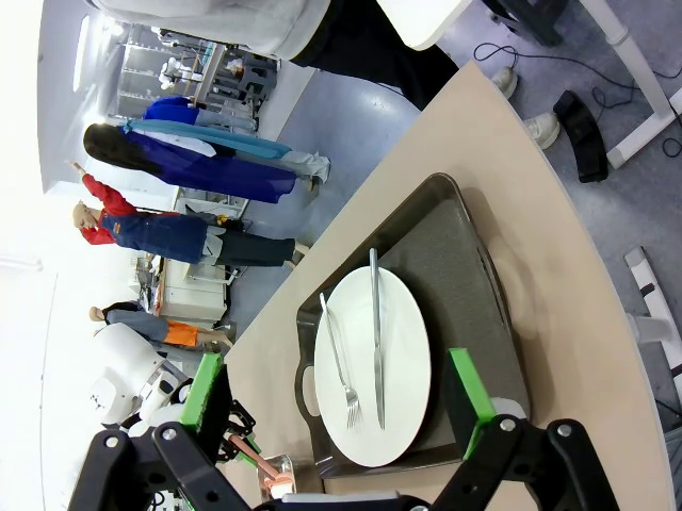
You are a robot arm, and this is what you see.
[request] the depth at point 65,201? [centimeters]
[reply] 393 cm
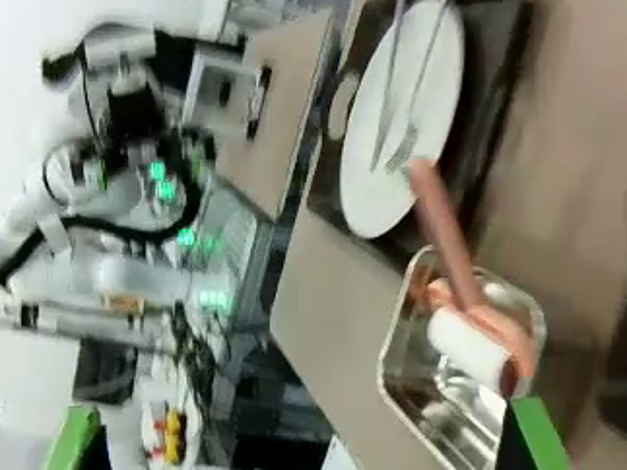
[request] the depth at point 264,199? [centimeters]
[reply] 216 cm
